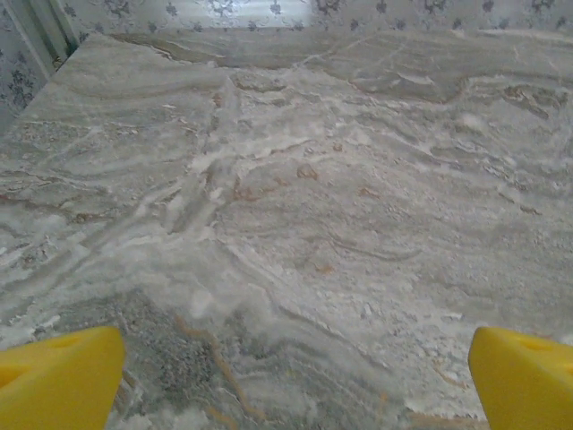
What distance separates point [464, 186] from point [555, 36]? Answer in centimeters.
=> 27.0
Check which of point [145, 387] and point [478, 156] is farther from the camera.
=> point [478, 156]
How far does point [131, 269] lie from the point of view of this shot? Answer in centimeters.
=> 19.0
I need to know which of point [132, 196] and point [73, 397] is farther from the camera.
=> point [132, 196]
what is distance between point [73, 397] and point [478, 156]
Answer in centimeters.
=> 25.9
What's the camera's distance to point [464, 186]? Answer in centimeters.
=> 22.6
What's the depth of point [555, 36] in this frame? Answer in centimeters.
=> 36.1
